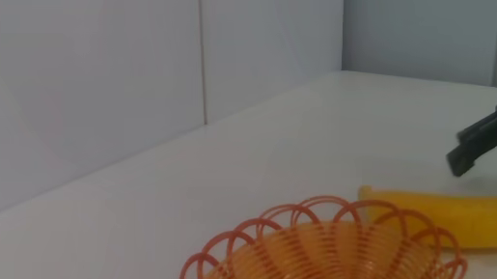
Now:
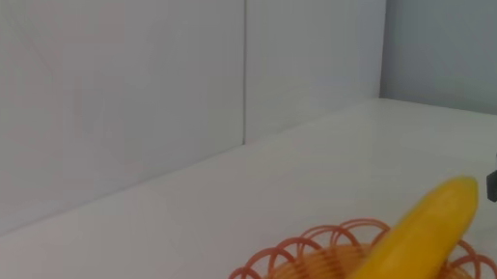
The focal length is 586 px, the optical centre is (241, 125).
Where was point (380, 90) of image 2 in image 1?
[342, 62]
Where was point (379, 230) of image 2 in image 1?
[340, 206]
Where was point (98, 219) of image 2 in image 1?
[52, 211]
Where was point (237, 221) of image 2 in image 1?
[197, 205]
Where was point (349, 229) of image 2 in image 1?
[310, 207]
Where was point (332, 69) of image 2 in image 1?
[292, 43]
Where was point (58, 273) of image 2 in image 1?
[8, 271]
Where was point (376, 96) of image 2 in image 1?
[339, 68]
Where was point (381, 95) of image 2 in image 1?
[344, 67]
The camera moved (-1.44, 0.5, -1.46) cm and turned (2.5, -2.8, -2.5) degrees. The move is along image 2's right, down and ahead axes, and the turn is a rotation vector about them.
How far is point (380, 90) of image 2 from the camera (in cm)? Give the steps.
Match in image 1: (342, 62)
Lens distortion: small
With the camera's turn undone = (342, 62) rotated by (-2.5, 2.8, 2.5) degrees = (373, 92)
Parallax in x = 373 − 380 = -7 px, too small to triangulate
Depth by eye ≈ 103.1 cm
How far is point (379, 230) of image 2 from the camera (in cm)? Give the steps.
Match in image 1: (340, 206)
Lens distortion: small
With the camera's turn undone = (340, 206) rotated by (-2.5, 2.8, 2.5) degrees = (366, 238)
Parallax in x = 366 − 379 = -13 px
Pixels from centre = 366 − 241 = 125 px
Depth = (focal length × move right − pixels from centre × move ahead) ÷ parallax = (586 × (-1.44) − 125 × (-1.46)) ÷ (-13) = (-843.84 − (-182.5)) ÷ (-13) = -661.34 ÷ (-13) = 50.9 cm
